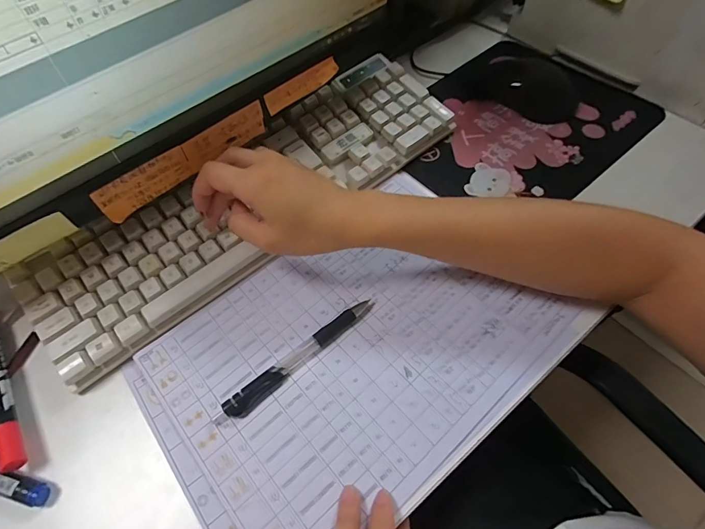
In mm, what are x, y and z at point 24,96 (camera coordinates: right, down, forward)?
(-200, -102, 224)

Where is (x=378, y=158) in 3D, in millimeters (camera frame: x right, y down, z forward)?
(24, -102, 387)

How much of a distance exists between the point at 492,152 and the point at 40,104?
0.388 metres

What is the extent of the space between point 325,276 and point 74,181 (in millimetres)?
208

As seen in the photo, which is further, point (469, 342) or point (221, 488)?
point (469, 342)

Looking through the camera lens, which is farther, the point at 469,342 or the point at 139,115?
the point at 469,342

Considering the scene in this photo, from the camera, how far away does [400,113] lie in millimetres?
410

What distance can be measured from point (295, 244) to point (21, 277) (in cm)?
23.4

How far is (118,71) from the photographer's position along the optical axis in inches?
9.89

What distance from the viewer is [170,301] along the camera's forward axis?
316 millimetres

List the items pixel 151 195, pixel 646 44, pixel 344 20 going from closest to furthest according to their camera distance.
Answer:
pixel 151 195 → pixel 344 20 → pixel 646 44

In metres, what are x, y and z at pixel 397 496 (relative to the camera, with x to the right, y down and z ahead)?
(0.028, 0.152, 0.263)

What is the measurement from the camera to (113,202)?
0.292 m

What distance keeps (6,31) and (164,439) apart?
0.274 m

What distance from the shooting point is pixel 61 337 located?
288 millimetres

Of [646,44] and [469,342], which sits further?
[646,44]

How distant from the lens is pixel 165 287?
1.042 ft

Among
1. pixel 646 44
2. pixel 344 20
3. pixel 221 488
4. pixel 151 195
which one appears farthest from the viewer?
pixel 646 44

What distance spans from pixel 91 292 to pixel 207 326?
97mm

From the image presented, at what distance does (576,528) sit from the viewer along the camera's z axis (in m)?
0.299

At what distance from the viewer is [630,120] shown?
43.1cm

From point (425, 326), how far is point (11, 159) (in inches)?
12.41

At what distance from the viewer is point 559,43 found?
480mm
